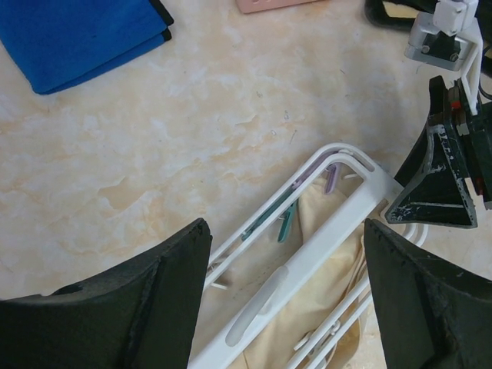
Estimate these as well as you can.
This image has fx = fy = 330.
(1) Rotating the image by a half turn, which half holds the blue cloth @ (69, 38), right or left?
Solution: right
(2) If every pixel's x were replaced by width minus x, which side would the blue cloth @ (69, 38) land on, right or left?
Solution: right
